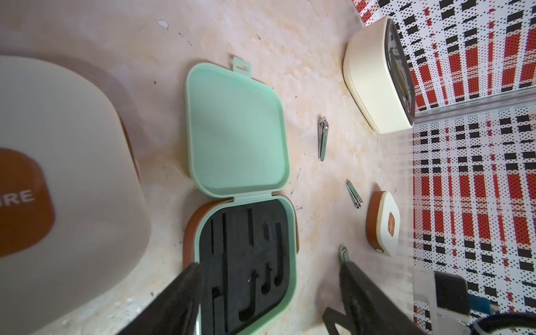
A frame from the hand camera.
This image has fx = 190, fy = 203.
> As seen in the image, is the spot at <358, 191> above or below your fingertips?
Above
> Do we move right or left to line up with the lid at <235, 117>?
Left
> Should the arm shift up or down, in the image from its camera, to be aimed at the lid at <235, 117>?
Up
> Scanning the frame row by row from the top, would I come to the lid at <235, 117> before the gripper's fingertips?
Yes
